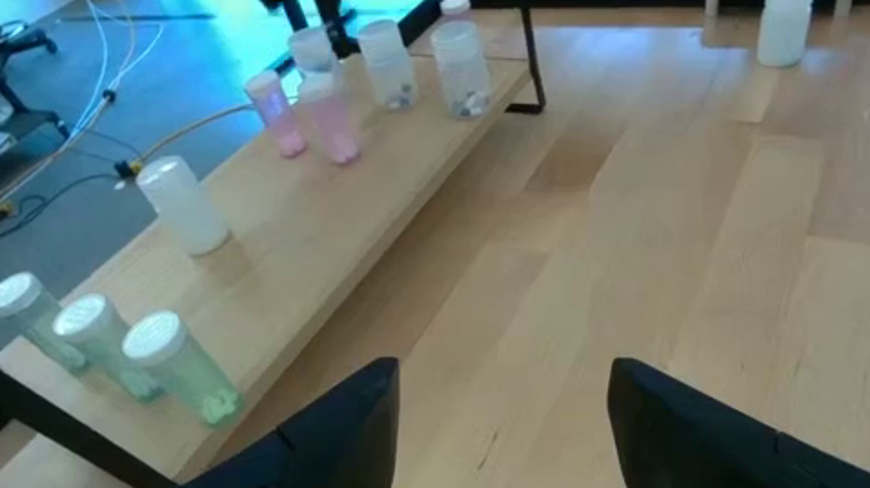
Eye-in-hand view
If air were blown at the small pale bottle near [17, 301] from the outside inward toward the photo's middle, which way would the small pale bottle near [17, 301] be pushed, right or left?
right
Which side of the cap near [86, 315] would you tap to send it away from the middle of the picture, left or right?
right
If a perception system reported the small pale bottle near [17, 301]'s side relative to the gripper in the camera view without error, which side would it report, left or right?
left
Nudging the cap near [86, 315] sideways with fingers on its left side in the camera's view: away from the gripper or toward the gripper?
toward the gripper
